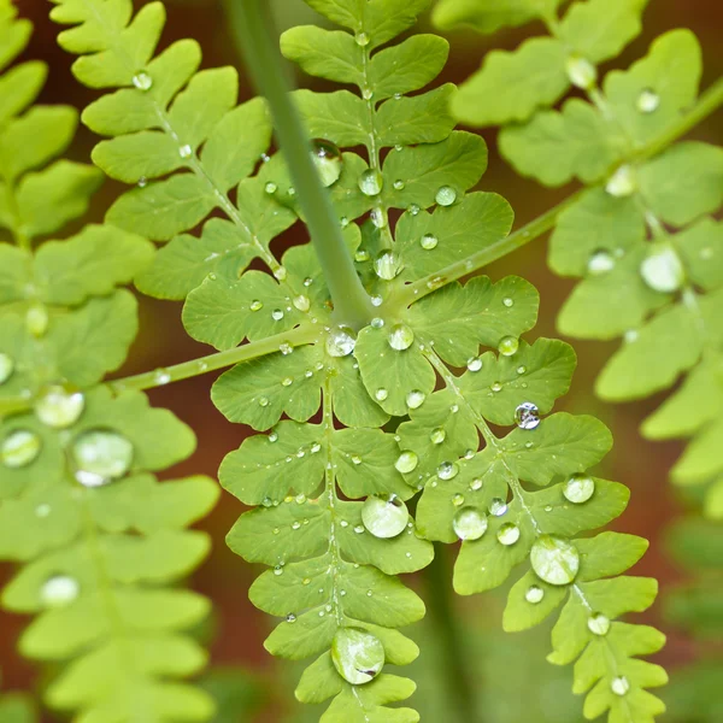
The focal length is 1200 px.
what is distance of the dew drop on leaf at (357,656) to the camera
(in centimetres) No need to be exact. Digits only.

10

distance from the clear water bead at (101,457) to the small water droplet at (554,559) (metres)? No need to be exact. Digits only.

0.04

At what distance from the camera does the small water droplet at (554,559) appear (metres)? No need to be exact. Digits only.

0.10

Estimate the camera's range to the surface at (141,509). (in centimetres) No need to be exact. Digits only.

9

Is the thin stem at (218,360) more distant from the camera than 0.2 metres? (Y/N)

N.

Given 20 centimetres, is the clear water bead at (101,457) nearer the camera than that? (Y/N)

Y.

